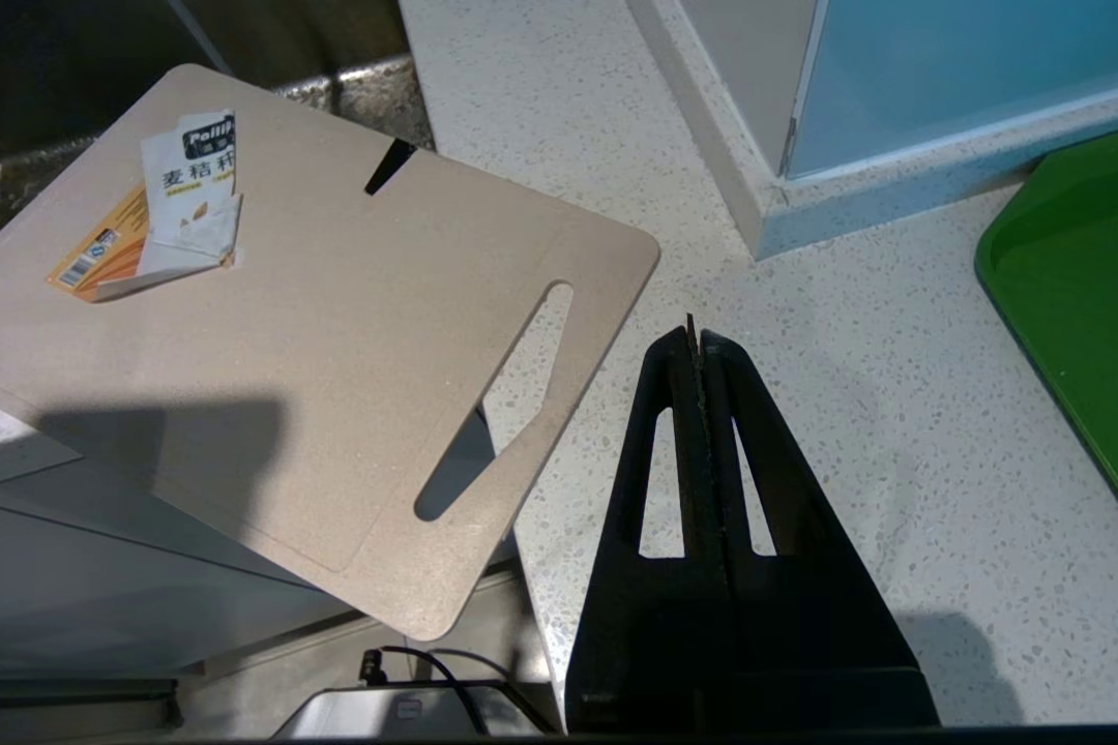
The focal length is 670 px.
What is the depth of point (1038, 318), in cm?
35.6
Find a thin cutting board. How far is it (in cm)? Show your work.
Pixel: (270, 384)
Edge pixels: (177, 506), (384, 135)
Apparent span = √((384 − 177)² + (506 − 135)²) = 425 px
True span ≈ 24.8 cm
Distance from the camera = focal length × true span / apparent span = 670 × 24.8 / 425 = 39.1 cm
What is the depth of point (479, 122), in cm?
43.2
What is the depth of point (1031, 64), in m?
0.325
